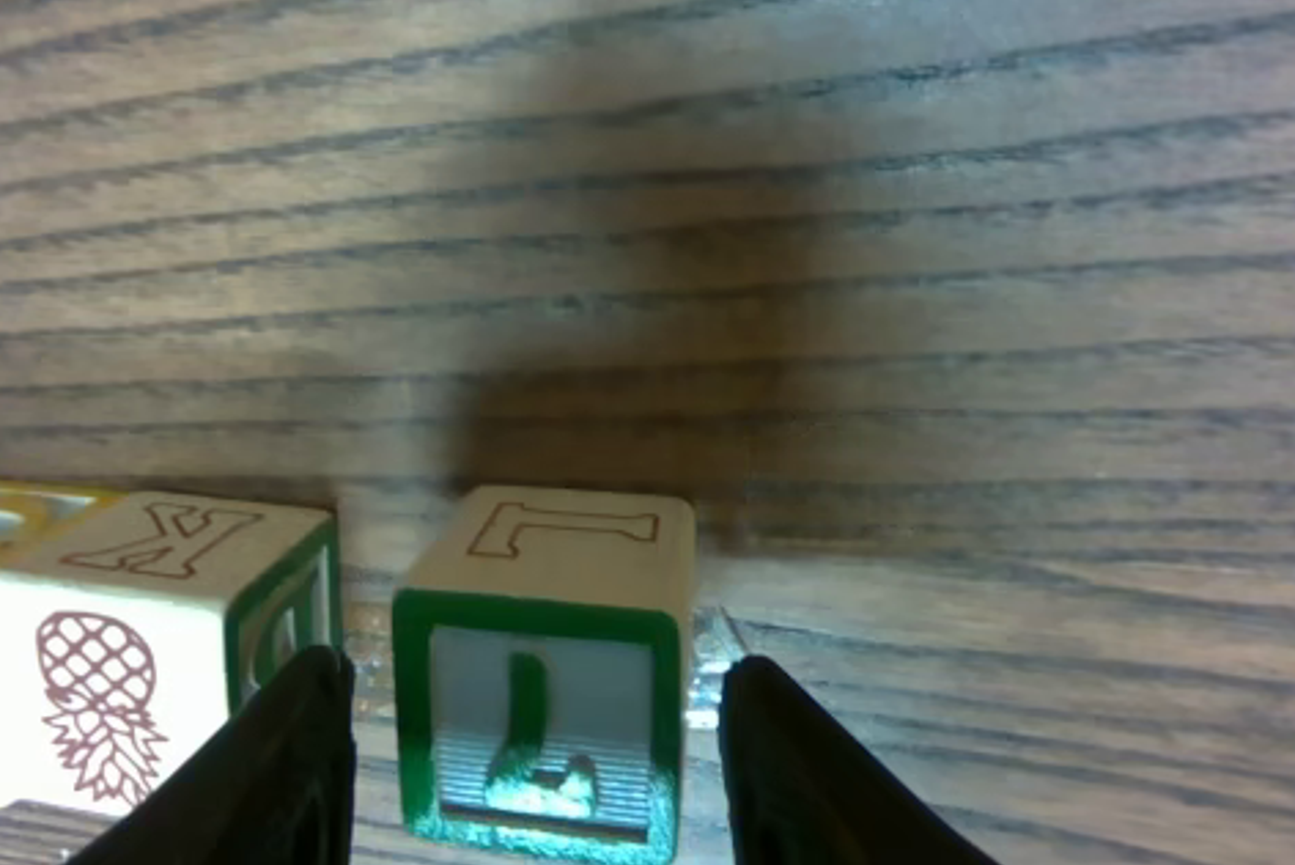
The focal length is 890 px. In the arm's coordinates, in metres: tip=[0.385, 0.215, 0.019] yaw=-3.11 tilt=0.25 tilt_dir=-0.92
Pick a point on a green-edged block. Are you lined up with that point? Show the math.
Green-edged block: at (533, 816)
Where the gripper would land: (557, 700)
Error right in the picture ≈ 0.000 m
Error up in the picture ≈ -0.005 m
Picture right, in the arm's axes = (cos(yaw), sin(yaw)) = (cos(-3.11), sin(-3.11)) = (-1.000, -0.032)
Picture up, in the arm's axes = (-sin(yaw), cos(yaw)) = (0.032, -1.000)
Move = error right × picture right + error up × picture up = 0.000 × (-1.000, -0.032) + (-0.005) × (0.032, -1.000) = (0.000, 0.005) m
Target = tip + move = (0.385, 0.215) + (0.000, 0.005) = (0.385, 0.220) m
Distance to move = √(0.000² + 0.005²) = 0.005 m
Lined up (within 0.02 m)? 0.005 < 0.02, so yes
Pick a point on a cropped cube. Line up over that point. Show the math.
Cropped cube: at (541, 610)
Where the gripper would land: (557, 700)
Error right in the picture ≈ 0.000 m
Error up in the picture ≈ 0.015 m
Picture right, in the arm's axes = (cos(yaw), sin(yaw)) = (cos(-3.11), sin(-3.11)) = (-1.000, -0.032)
Picture up, in the arm's axes = (-sin(yaw), cos(yaw)) = (0.032, -1.000)
Move = error right × picture right + error up × picture up = 0.000 × (-1.000, -0.032) + 0.015 × (0.032, -1.000) = (0.000, -0.015) m
Target = tip + move = (0.385, 0.215) + (0.000, -0.015) = (0.385, 0.200) m
Distance to move = √(0.000² + (-0.015)²) = 0.015 m
Already lined up (within 0.02 m)? 0.015 < 0.02, so yes
